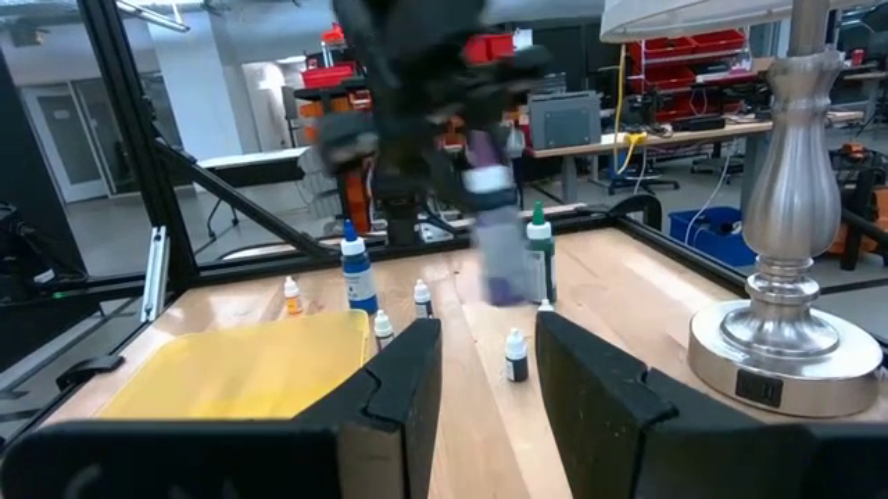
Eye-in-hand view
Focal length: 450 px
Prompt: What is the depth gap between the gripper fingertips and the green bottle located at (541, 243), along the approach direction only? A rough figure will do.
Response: 15 inches in the pointing direction.

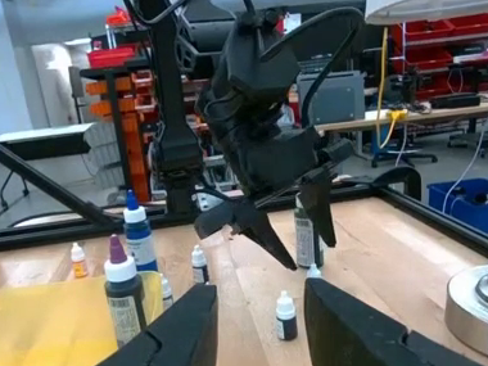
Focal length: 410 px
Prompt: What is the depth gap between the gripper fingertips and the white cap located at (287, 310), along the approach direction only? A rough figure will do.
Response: 9 inches in the pointing direction.

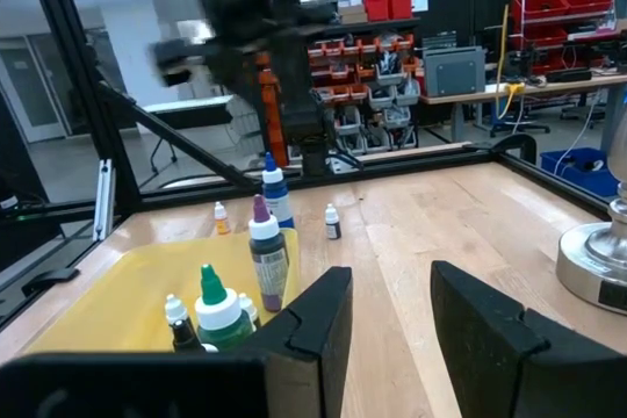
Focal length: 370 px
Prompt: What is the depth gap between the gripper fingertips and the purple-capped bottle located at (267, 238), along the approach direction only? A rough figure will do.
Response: 9 inches in the pointing direction.

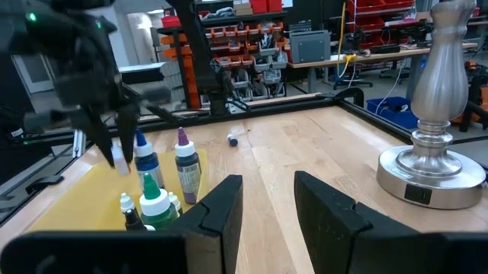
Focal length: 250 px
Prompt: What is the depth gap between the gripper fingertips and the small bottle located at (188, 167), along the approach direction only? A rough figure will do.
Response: 9 inches in the pointing direction.

